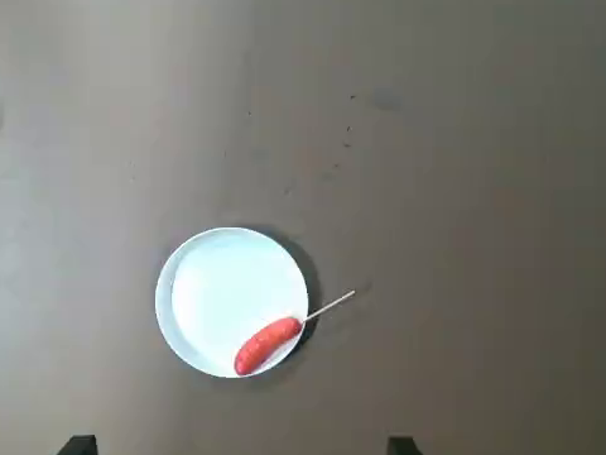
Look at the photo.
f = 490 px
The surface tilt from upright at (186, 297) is 88 deg.
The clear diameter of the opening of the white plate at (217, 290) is 17.1 cm.
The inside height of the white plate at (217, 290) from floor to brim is 1.4 cm.
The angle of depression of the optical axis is 88 deg.
